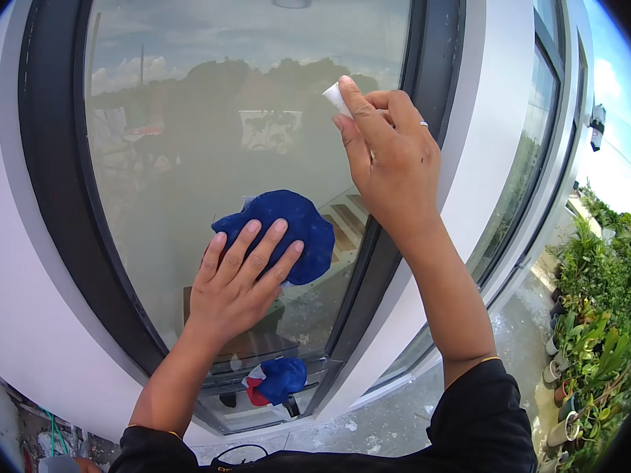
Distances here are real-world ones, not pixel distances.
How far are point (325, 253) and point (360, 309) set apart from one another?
0.20m

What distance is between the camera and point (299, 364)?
1.601 feet

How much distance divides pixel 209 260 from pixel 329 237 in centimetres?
13.9

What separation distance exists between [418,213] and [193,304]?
0.26 metres

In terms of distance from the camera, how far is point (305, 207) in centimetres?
26.2

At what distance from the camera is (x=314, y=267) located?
31.3 centimetres

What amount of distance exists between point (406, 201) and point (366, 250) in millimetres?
180

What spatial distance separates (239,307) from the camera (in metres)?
0.26

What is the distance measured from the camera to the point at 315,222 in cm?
27.8

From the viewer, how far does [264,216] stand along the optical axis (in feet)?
0.84

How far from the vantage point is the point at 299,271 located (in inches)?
12.25

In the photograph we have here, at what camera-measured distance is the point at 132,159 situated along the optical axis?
2.11 metres

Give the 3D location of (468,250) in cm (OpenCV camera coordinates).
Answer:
(32.7, 3.1, 44.6)

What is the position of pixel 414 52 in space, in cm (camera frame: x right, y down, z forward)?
(11.6, -20.7, 20.0)

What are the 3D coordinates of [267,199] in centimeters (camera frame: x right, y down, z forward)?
(-4.9, -3.8, 24.6)

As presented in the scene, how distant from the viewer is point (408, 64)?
0.691ft
